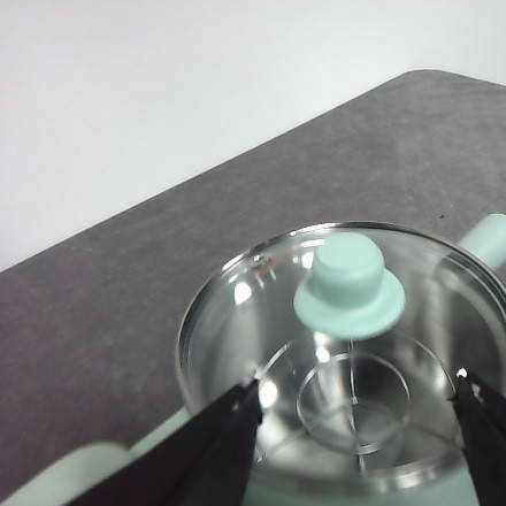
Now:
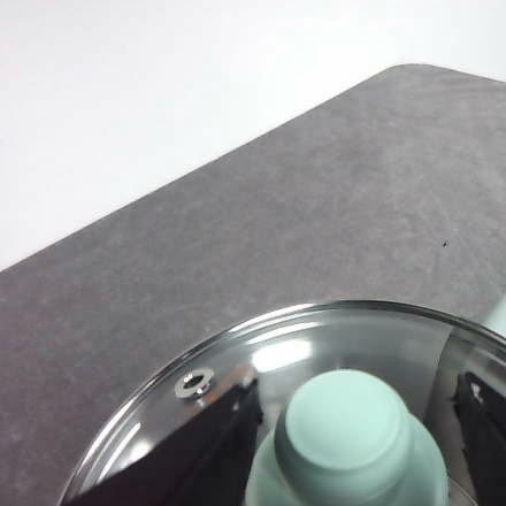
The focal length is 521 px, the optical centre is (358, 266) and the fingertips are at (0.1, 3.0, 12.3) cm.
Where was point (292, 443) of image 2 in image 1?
[320, 259]
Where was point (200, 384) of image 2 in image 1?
[263, 260]
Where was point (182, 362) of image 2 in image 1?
[253, 251]
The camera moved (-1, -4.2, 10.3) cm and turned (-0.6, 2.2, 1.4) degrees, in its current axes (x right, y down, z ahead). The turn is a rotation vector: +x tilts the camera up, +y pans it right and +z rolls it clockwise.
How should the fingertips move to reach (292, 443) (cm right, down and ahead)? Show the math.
Match in image 1: (320, 259)
Lens distortion: small
With the camera's turn undone = (320, 259) rotated by (0.6, -2.2, -1.4) degrees = (300, 255)
Shift in y = 255 - 443 = -188 px
Pixels from centre = 255 - 266 = -11 px
Depth = (focal length * move down - pixels from centre * move ahead) / shift = (521 * (-4.2) - (-11) * 10.3) / (-188) = (-2188.2 - (-113.3)) / (-188) = -2074.9 / (-188) = 11.0 cm
Right of the camera = (x - centre x) * depth / focal length = (292 - 358) * 11.0 / 521 = -1.4 cm
Down from the camera = (y - centre y) * depth / focal length = (443 - 266) * 11.0 / 521 = 3.7 cm
Offset = (right, down, depth) - fingertips = (-1.4, 3.7, 11.0) - (0.1, 3.0, 12.3) = (-1.5, 0.7, -1.3) cm
Between the fingers? yes
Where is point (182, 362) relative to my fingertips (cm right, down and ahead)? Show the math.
Match in image 1: (253, 251)
Lens distortion: small
With the camera's turn undone = (253, 251) rotated by (0.6, -2.2, -1.4) degrees = (232, 248)
Shift in y = 248 - 362 = -114 px
Pixels from centre = 248 - 266 = -18 px
Depth = (focal length * move down - pixels from centre * move ahead) / shift = (521 * (-4.2) - (-18) * 10.3) / (-114) = (-2188.2 - (-185.4)) / (-114) = -2002.8 / (-114) = 17.6 cm
Right of the camera = (x - centre x) * depth / focal length = (182 - 358) * 17.6 / 521 = -5.9 cm
Down from the camera = (y - centre y) * depth / focal length = (362 - 266) * 17.6 / 521 = 3.2 cm
Offset = (right, down, depth) - fingertips = (-5.9, 3.2, 17.6) - (0.1, 3.0, 12.3) = (-6.0, 0.2, 5.3) cm
Between the fingers? no
